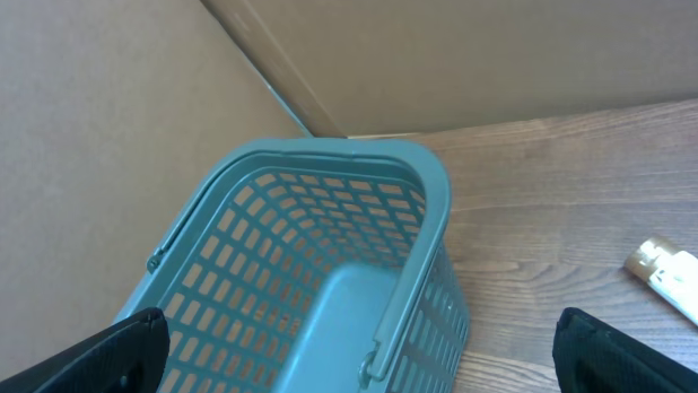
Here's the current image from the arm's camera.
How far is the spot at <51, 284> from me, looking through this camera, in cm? about 46.8 centimetres
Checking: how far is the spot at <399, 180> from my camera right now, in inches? about 12.5 inches
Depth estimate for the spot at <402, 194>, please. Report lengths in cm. about 33.5 centimetres
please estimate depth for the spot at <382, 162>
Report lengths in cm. about 31.1 centimetres
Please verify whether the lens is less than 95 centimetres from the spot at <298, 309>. yep
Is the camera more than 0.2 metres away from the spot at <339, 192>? yep
